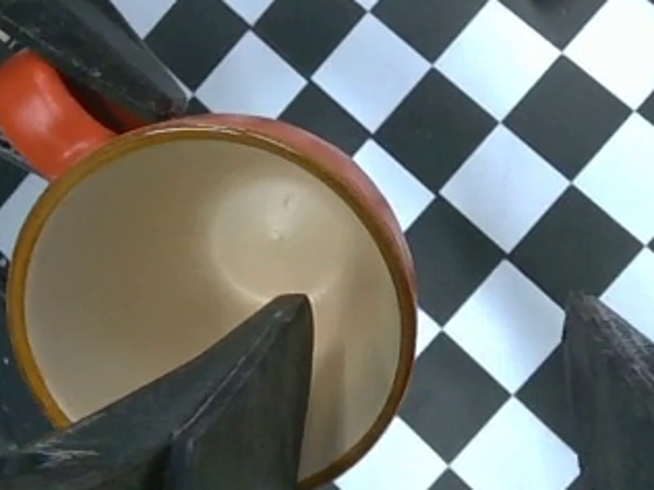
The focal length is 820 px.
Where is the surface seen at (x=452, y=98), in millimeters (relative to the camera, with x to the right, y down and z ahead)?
(49, -57, 310)

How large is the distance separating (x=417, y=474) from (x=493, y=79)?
0.152 metres

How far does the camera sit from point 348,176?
12.6 centimetres

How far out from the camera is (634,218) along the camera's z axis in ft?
0.931

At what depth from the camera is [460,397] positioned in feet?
0.984

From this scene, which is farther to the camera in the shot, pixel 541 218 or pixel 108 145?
pixel 541 218

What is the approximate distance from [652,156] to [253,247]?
0.189 metres

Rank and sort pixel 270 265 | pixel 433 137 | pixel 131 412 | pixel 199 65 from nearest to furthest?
pixel 131 412 < pixel 270 265 < pixel 433 137 < pixel 199 65

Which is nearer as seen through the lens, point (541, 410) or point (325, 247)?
point (325, 247)

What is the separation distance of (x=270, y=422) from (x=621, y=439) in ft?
0.149

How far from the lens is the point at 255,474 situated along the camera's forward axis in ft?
0.338

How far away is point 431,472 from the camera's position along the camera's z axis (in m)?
0.302

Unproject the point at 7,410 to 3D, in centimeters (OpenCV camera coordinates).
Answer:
(-13.8, 7.2, 38.0)

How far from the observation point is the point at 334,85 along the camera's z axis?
32.7cm

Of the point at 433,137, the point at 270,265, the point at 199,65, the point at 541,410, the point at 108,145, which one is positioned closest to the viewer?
the point at 108,145

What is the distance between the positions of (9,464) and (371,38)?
26.8cm

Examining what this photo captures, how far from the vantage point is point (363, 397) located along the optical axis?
0.136 metres

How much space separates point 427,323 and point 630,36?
13.2 cm

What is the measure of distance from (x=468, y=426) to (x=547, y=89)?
0.424ft

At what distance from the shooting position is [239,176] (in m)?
0.144

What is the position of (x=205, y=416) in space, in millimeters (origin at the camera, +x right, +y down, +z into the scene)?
(-13, 19, 92)

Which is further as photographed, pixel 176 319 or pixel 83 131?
pixel 176 319

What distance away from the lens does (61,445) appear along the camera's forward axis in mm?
86
